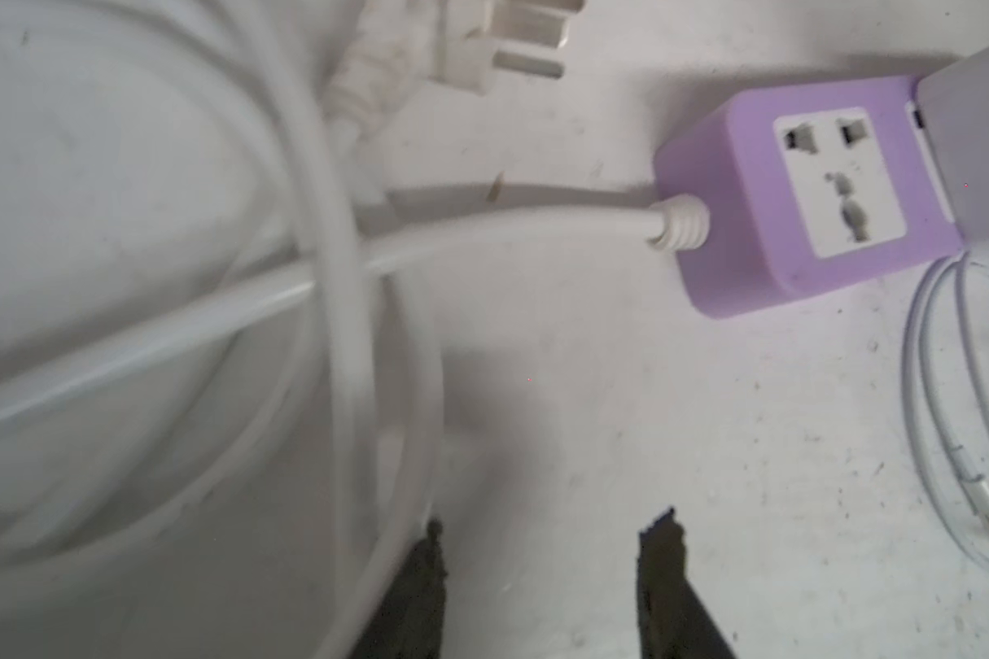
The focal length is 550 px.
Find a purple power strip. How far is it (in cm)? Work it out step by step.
Position in the image: (768, 259)
Edges: (774, 88), (831, 291)
Size in pixels = sqrt((831 - 774)^2 + (291 - 88)^2) = 211 px
Actual size: about 4.9 cm
Depth = focal length * actual size / size in pixels = 550 * 4.9 / 211 = 12.8 cm
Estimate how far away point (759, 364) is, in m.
0.153
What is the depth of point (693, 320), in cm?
14.9
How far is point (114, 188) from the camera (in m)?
0.107
